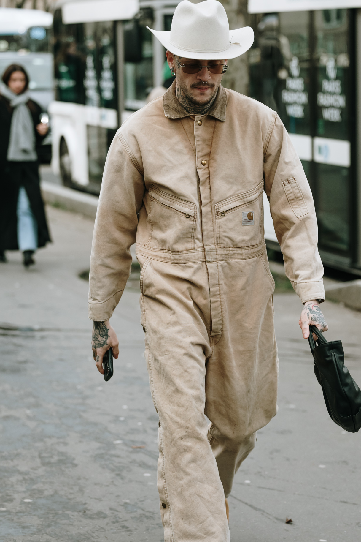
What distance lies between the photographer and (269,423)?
575cm

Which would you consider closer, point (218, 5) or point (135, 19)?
point (218, 5)

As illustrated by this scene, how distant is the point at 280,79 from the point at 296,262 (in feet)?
22.9

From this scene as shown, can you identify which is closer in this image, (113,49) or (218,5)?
(218,5)

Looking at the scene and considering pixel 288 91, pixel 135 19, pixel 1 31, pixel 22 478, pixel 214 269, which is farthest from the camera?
pixel 1 31

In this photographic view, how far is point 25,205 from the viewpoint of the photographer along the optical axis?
10497 millimetres

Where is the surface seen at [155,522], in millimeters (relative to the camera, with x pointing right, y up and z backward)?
(-97, -986, -4390)

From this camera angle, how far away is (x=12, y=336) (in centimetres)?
774

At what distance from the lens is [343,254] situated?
31.8ft

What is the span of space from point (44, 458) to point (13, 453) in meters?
0.17

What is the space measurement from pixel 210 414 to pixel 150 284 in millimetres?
493

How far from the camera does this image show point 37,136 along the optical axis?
1056 cm

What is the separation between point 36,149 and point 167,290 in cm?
717

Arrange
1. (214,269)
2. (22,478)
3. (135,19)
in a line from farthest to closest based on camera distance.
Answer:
(135,19)
(22,478)
(214,269)

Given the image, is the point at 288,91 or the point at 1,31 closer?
the point at 288,91

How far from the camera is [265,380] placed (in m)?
3.88

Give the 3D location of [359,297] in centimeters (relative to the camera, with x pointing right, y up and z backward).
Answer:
(139, -20, -874)

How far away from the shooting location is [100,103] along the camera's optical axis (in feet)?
51.0

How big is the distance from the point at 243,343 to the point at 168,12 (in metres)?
9.86

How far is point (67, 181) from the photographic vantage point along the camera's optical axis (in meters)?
17.7

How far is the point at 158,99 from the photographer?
3.86 meters

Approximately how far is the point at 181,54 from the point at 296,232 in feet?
2.33

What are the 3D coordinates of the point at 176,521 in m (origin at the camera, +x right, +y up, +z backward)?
(-0.01, -0.80, -3.59)
